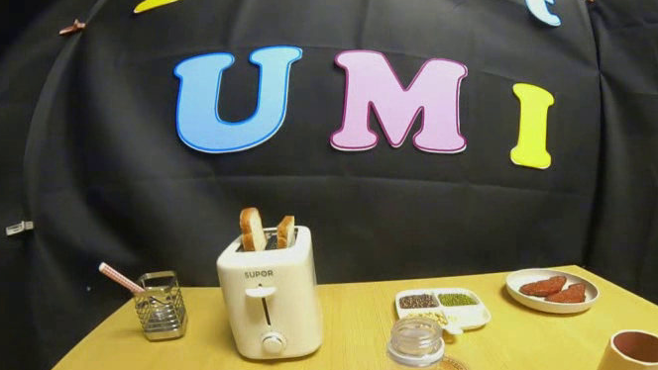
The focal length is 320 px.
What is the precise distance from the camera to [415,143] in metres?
0.770

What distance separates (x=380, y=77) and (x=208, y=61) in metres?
0.436

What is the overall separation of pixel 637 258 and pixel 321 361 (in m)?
1.058

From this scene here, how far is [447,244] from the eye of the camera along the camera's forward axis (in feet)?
2.554

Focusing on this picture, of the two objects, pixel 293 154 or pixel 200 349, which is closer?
pixel 200 349

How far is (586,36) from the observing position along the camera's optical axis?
2.830ft

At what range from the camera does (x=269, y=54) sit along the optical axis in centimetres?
74.6

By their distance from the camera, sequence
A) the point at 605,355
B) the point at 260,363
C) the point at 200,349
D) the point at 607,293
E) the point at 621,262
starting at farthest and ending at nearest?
the point at 621,262 > the point at 607,293 > the point at 200,349 > the point at 260,363 > the point at 605,355

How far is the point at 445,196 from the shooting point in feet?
2.553

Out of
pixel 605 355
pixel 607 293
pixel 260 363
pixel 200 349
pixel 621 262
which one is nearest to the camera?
pixel 605 355

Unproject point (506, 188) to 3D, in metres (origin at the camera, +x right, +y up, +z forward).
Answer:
(0.482, 0.007, 0.801)

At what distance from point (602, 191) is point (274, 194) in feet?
3.503

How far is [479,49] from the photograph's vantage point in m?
0.800

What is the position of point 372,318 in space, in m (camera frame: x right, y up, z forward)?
(0.063, -0.245, 0.480)

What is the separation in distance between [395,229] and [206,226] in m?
0.457

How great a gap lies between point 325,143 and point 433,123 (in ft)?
0.890

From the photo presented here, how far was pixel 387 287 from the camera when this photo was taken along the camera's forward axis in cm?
62.1

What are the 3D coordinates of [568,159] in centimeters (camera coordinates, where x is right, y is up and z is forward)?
(73.9, 13.8, 83.4)

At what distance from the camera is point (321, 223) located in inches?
29.65

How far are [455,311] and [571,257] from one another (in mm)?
714

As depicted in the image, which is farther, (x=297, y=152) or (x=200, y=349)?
(x=297, y=152)

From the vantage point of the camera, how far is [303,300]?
0.373 m

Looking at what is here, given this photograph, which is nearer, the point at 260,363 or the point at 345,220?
the point at 260,363
